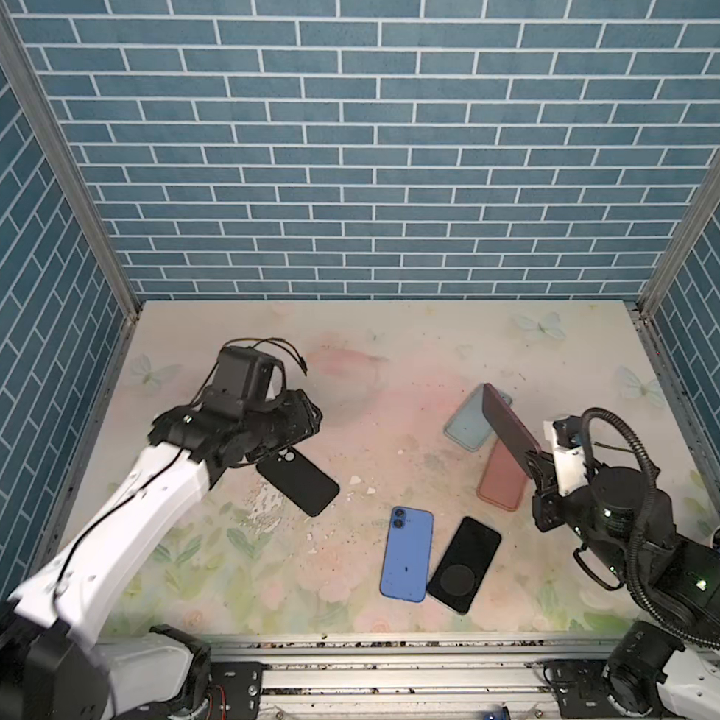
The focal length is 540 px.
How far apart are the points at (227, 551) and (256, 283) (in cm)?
59.3
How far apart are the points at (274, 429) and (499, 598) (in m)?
0.453
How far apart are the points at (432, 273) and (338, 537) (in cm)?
60.3
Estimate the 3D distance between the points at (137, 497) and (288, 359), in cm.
23.5
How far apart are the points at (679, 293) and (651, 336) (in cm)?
12.5
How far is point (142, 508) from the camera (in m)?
0.485
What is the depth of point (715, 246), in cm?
105.4
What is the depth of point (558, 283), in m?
1.229
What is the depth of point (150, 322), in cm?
122.9
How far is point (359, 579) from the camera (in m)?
0.854
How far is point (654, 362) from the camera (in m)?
1.180
